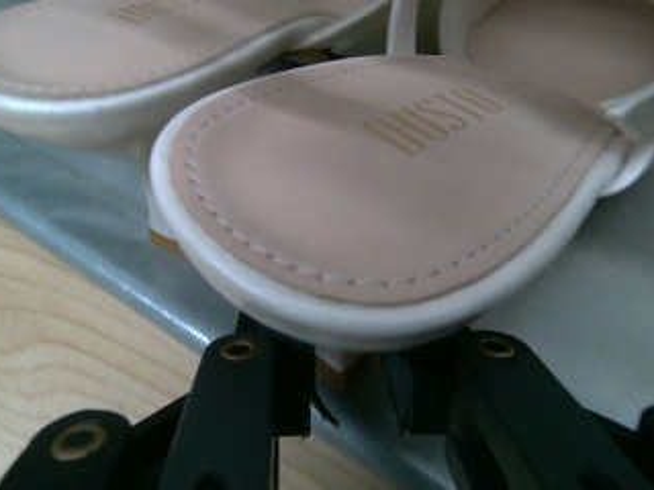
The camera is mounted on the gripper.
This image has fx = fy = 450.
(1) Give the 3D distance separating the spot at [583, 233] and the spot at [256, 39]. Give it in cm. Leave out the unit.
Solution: 10.8
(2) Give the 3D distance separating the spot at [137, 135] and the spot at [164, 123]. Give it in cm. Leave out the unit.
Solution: 0.6
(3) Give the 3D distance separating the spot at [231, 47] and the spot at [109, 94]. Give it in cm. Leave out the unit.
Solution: 2.2
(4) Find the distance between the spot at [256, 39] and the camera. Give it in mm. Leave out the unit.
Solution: 77
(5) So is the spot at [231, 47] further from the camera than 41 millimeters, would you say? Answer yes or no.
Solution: Yes
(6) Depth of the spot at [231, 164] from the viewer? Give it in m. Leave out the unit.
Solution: 0.062
